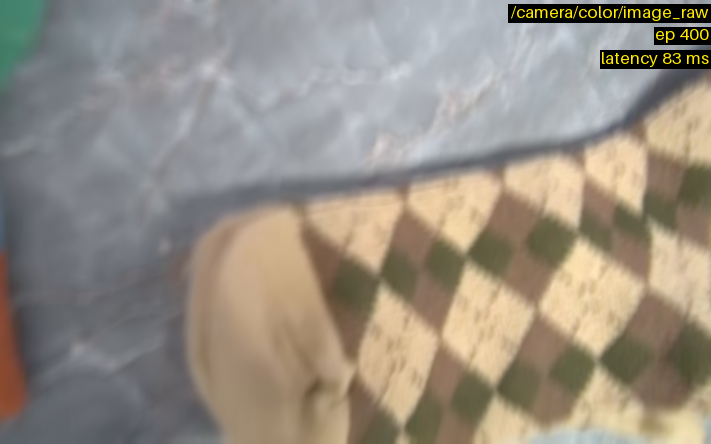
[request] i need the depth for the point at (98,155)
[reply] Approx. 12.7 cm.
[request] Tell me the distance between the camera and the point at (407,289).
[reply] Approx. 15.2 cm.
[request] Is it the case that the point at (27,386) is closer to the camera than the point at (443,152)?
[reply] Yes.
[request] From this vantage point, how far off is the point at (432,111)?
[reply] Approx. 15.7 cm.
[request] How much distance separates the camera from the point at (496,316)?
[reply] Approx. 16.0 cm.
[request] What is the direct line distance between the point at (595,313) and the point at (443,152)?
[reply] Approx. 7.2 cm.
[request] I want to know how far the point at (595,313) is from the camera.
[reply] Approx. 17.1 cm.
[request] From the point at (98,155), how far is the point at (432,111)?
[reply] Approx. 9.8 cm.
